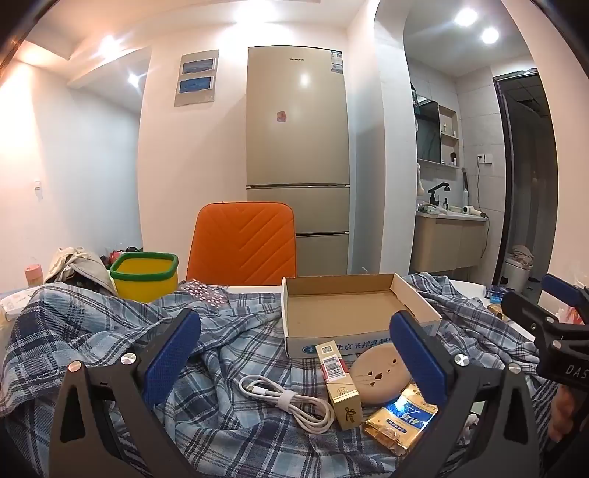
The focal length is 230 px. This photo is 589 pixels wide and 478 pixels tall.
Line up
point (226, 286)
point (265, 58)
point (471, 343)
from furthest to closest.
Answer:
point (265, 58) → point (226, 286) → point (471, 343)

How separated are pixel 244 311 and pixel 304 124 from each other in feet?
3.100

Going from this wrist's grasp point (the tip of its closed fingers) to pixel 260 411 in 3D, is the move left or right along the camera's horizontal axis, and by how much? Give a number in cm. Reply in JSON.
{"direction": "left", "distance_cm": 3.5}

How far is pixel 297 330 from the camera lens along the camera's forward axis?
0.337 metres

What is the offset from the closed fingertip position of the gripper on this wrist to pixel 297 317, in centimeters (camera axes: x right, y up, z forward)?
(0.8, -8.9, 24.2)

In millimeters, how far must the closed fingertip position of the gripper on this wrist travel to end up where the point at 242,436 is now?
144

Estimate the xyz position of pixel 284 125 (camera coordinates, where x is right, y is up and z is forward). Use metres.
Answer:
(-0.046, 0.579, 0.988)

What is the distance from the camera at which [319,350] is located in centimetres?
22.4

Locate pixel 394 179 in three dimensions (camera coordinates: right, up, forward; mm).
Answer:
(588, 387, 1192)

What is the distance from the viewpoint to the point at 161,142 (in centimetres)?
135.4

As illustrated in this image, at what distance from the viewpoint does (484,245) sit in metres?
1.429

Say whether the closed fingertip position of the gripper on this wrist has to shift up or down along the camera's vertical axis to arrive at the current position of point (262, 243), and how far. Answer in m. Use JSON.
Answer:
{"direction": "up", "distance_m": 0.039}

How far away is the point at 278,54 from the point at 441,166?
1.632 meters

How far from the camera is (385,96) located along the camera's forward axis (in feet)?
3.484

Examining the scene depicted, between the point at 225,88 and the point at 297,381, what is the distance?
1.767 m

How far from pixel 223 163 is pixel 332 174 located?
32.23 inches

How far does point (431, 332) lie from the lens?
0.925ft

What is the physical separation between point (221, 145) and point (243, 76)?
1.883 feet

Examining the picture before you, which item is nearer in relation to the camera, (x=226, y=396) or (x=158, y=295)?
(x=226, y=396)

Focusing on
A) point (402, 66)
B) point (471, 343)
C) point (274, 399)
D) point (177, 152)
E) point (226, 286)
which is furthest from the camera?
point (177, 152)

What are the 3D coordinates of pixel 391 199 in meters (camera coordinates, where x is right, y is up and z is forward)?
(0.571, 0.271, 1.219)

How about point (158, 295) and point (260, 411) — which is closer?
point (260, 411)

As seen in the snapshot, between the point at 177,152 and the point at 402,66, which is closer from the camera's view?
the point at 402,66

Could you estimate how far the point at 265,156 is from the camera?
101.5 centimetres

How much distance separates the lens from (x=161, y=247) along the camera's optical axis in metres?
1.558

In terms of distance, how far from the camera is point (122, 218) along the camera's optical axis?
8.340ft

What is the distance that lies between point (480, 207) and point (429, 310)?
1941mm
